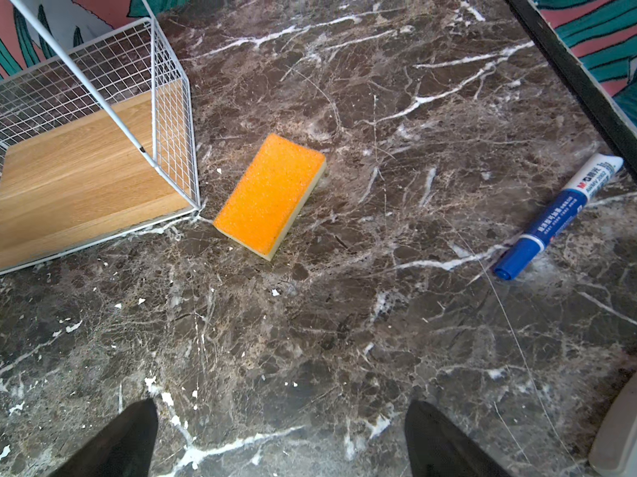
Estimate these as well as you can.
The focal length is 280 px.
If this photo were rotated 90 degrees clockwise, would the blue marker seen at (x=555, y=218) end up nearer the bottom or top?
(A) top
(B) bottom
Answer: B
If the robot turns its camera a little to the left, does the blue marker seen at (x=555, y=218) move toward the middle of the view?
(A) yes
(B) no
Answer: B
